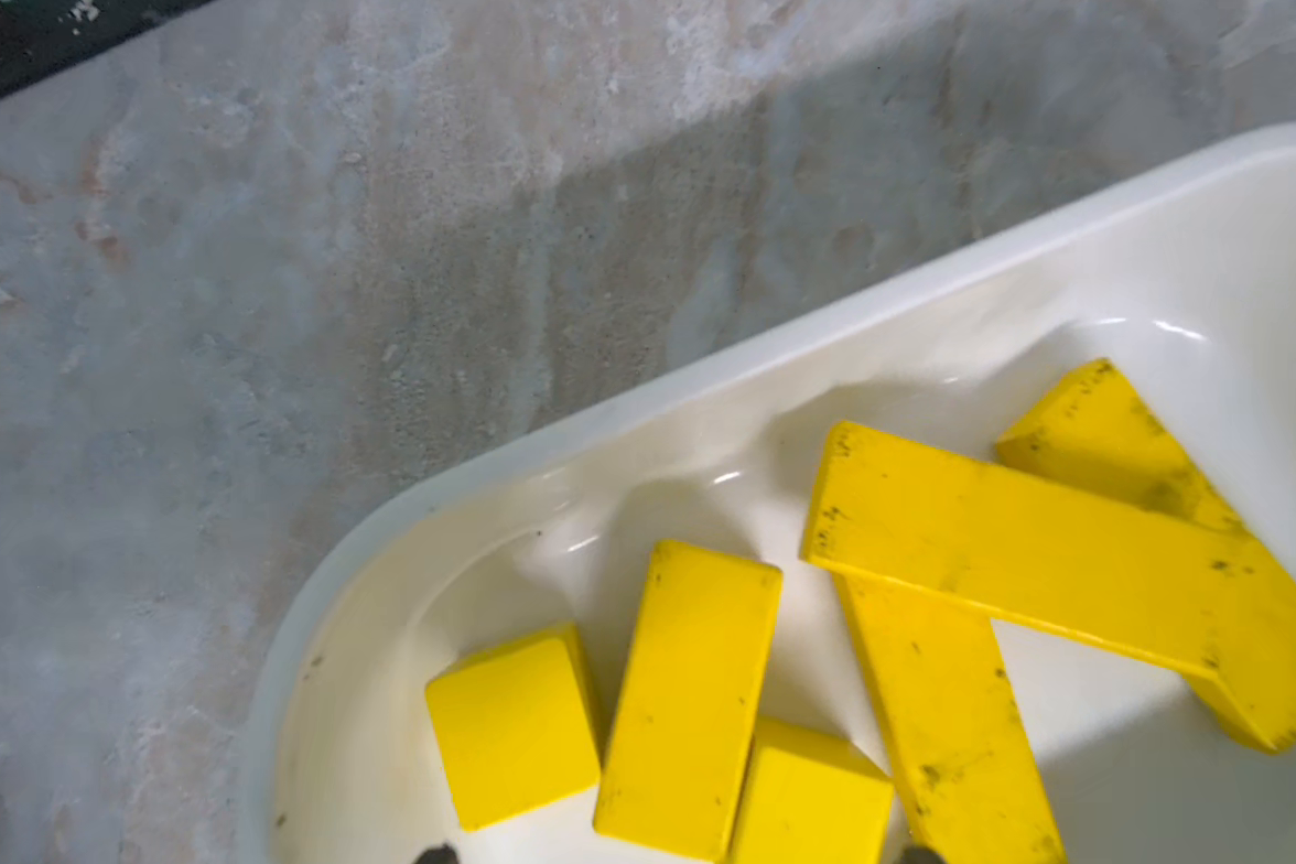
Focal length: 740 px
(1) Picture this frame reflected across its horizontal center line. On which side of the small yellow block at x=706, y=613, right or left, does the yellow bar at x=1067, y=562 land?
Solution: Right
(2) If someone behind the camera can't find the small yellow block at x=706, y=613, should I say check to the left or right of the yellow bar?
Solution: Left
